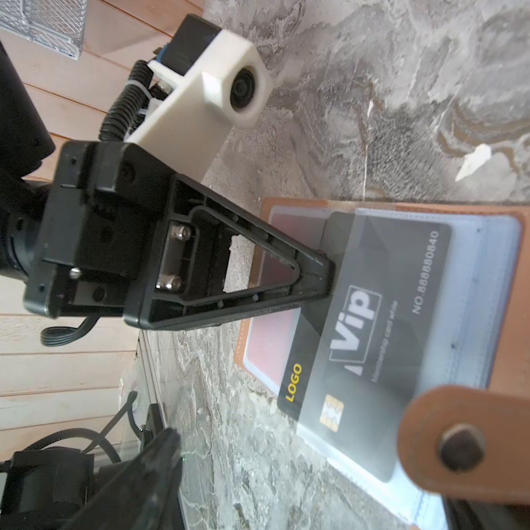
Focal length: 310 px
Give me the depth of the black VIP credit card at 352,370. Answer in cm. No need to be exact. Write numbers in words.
Twelve centimetres.

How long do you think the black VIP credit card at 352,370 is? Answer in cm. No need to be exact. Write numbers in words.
Nine centimetres.

